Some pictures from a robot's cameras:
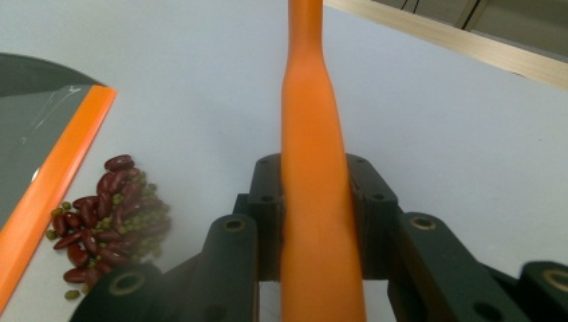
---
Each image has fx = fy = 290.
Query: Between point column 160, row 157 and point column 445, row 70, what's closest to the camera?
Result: point column 160, row 157
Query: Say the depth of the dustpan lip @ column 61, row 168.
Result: around 0.182 meters
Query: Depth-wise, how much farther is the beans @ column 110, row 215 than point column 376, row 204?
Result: around 0.090 meters
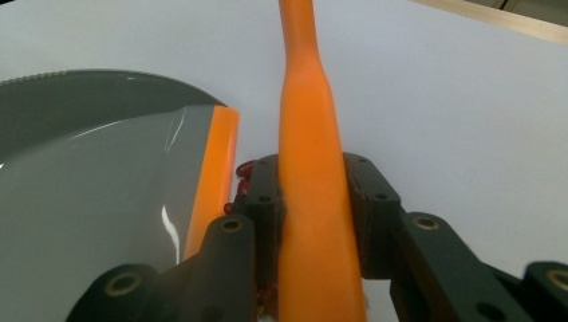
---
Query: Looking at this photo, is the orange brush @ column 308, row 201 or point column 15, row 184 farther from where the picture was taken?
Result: point column 15, row 184
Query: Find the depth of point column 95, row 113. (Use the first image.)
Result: around 0.213 meters
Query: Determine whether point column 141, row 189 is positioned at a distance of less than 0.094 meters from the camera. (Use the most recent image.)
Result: no
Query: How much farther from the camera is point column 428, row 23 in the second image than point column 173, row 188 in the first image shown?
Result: 0.114 meters
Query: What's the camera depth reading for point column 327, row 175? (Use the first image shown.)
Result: around 0.091 meters
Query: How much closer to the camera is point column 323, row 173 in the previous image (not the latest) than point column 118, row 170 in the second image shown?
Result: 0.081 meters
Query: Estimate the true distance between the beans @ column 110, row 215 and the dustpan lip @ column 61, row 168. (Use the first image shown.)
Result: around 0.051 meters
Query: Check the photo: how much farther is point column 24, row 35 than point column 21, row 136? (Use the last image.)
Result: around 0.083 meters
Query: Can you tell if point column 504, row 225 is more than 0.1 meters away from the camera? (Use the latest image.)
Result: yes
